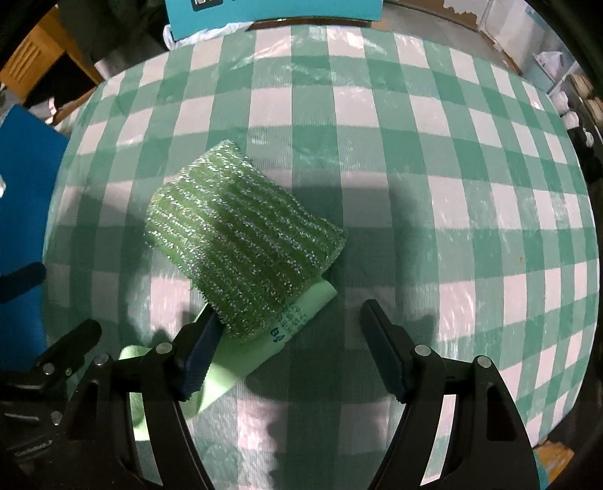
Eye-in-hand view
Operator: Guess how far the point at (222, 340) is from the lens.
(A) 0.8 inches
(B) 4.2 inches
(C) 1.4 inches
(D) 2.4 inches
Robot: (B)
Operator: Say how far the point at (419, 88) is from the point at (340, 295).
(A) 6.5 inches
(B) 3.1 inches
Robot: (A)
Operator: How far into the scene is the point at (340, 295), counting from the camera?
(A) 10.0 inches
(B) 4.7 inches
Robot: (B)
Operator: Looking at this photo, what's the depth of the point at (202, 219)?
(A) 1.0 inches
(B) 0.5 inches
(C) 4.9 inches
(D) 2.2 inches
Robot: (C)
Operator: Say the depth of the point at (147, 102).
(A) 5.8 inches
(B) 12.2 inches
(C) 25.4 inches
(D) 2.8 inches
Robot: (A)
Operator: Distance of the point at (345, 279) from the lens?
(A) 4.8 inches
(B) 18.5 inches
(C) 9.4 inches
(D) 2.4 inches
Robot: (A)
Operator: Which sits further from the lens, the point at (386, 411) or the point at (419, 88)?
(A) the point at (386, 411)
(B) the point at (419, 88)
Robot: (B)
